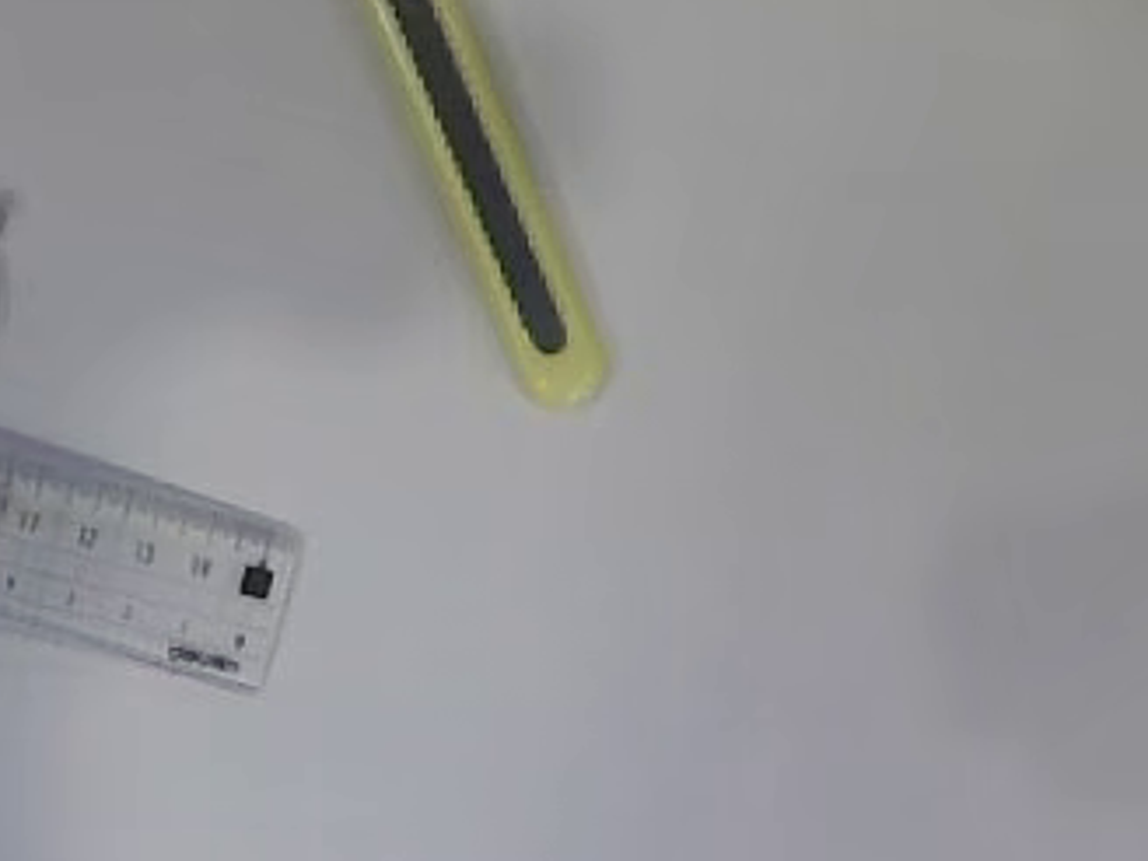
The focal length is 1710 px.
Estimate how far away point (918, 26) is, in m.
0.305
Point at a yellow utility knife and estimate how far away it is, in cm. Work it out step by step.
Pixel: (460, 113)
Endpoints: (421, 145), (505, 110)
Size in the image = √((505 - 421)² + (145 - 110)²) = 91 px
True size ≈ 1.6 cm
Distance from the camera = focal length · true size / size in the image = 1710 · 1.6 / 91 = 30.1 cm
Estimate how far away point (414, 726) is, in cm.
30.3
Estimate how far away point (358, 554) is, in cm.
29.9
